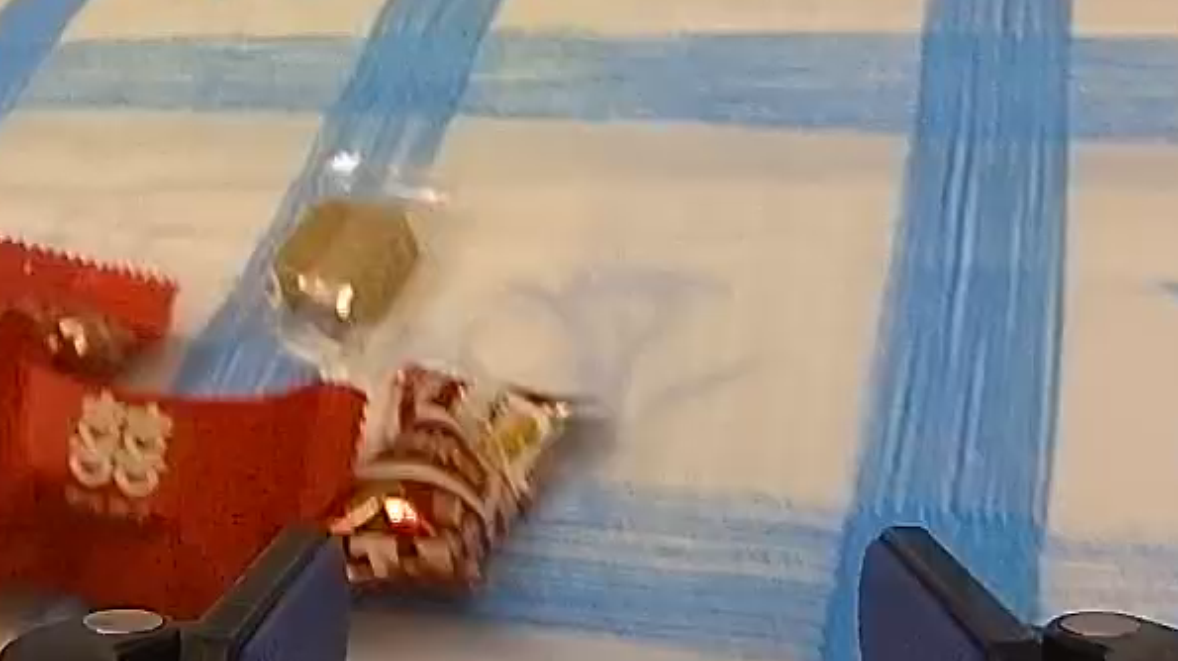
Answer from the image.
Seen from the wrist camera, is moving the red snack packet at (103,313) toward the dark red patterned wrapper at (444,481) a move to the right or to the left? Right.
In the image, should the red snack packet at (103,313) move up or down to reach the dark red patterned wrapper at (444,481)? Down.
Is the dark red patterned wrapper at (444,481) too wide for gripper fingers that max out at 0.4 in? Reply YES or NO. YES.
